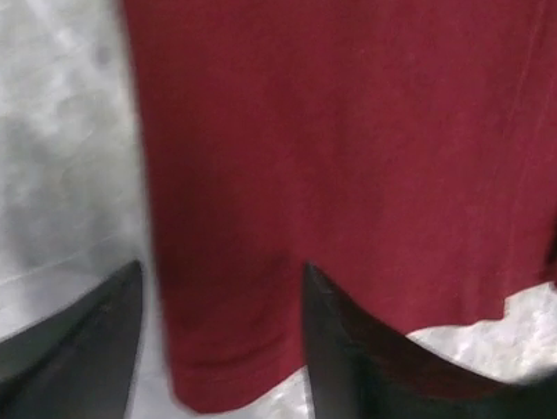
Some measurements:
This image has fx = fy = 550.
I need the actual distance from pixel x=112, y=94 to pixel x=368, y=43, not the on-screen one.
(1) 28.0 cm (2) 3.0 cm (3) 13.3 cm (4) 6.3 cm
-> (4)
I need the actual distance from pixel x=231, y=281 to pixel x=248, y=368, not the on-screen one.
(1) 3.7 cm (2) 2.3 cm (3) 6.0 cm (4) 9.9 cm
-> (1)
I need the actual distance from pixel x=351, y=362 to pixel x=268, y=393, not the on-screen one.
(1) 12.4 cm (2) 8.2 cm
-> (1)
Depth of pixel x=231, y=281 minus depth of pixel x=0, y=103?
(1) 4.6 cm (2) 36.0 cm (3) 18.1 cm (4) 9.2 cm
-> (1)
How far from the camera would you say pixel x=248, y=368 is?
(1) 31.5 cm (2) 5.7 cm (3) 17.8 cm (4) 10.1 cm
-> (3)
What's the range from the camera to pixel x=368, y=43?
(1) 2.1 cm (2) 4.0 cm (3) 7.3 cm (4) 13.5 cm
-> (4)
